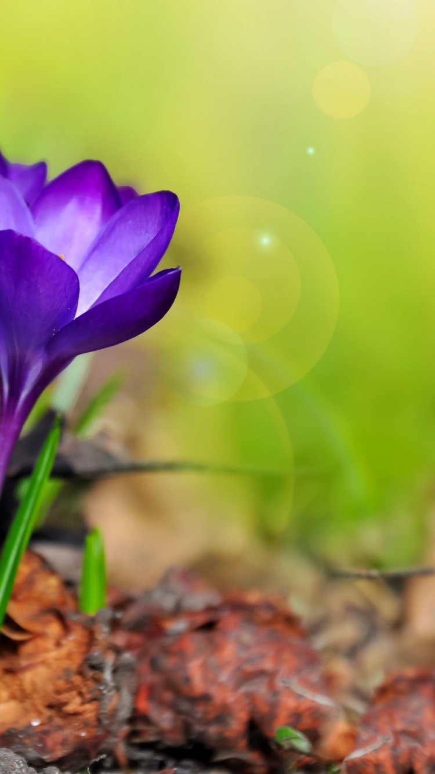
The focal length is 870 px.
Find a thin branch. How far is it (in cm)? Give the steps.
Position in the image: (308, 693)
Edges: (281, 680), (337, 706)
Size in pixels = √((337 - 281)² + (706 - 680)²) = 62 px
Actual size ≈ 1.5 cm
Depth = focal length · actual size / size in pixels = 870 · 1.5 / 62 = 21.0 cm
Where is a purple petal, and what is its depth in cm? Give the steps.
Position in the image: (116, 318)
Edges: (48, 357), (178, 282)
Size in pixels = √((178 - 48)² + (357 - 282)²) = 150 px
Actual size ≈ 3.0 cm
Depth = focal length · actual size / size in pixels = 870 · 3.0 / 150 = 17.4 cm
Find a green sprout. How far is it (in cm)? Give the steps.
Position in the image: (93, 574)
Edges: (91, 614), (95, 528)
Size in pixels = √((95 - 91)² + (614 - 528)²) = 86 px
Actual size ≈ 2.1 cm
Depth = focal length · actual size / size in pixels = 870 · 2.1 / 86 = 21.2 cm
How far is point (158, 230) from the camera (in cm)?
18.4
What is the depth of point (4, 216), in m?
0.187
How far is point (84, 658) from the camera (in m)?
0.202
